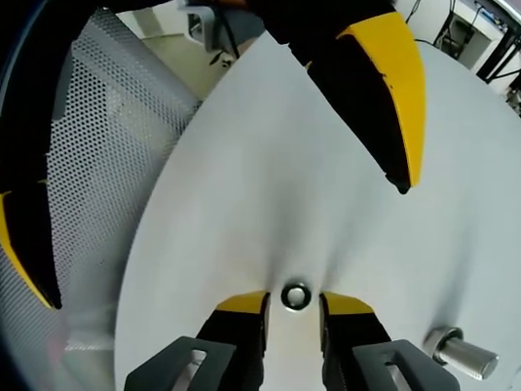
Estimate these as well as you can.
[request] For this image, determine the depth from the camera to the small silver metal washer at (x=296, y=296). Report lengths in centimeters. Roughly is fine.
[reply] 12 cm
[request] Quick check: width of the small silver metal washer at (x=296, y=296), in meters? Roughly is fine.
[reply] 0.02 m
